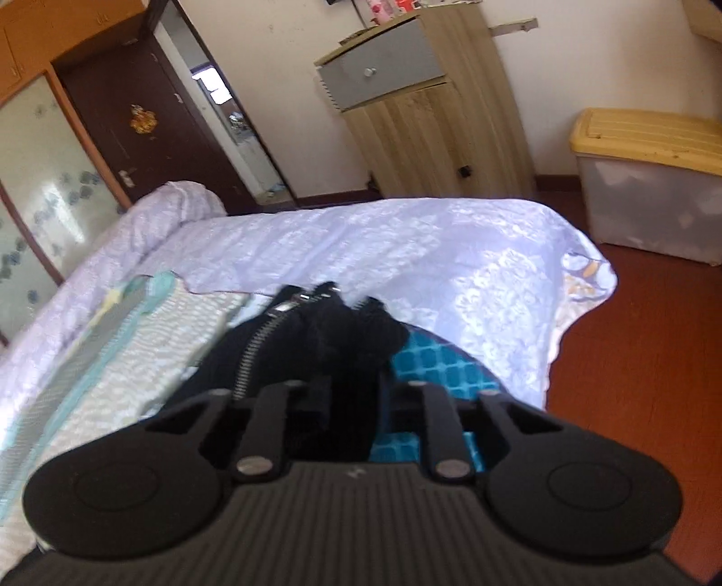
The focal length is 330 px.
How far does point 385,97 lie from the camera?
808mm

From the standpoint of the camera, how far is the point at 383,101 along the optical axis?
81.8 cm

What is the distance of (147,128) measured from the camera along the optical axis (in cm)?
191.9

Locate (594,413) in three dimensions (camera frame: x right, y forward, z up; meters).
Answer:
(0.505, 0.539, -0.260)

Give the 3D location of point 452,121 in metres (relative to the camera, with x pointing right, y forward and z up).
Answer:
(0.246, 0.741, 0.418)

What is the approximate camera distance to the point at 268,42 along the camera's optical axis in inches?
50.03

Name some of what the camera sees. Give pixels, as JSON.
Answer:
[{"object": "silver zipper", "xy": [253, 346]}]

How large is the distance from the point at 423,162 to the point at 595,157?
0.490m

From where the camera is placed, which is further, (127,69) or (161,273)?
(127,69)

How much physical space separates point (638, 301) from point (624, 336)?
0.401 ft

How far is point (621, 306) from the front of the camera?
665 millimetres

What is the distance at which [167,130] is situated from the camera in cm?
203.7

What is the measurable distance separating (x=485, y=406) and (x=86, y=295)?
3.558 ft

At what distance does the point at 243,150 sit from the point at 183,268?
95.14 inches

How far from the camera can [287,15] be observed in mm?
1105

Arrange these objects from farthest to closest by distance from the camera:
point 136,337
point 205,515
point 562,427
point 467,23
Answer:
point 467,23 > point 136,337 > point 562,427 > point 205,515

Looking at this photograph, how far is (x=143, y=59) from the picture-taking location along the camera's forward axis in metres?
1.790
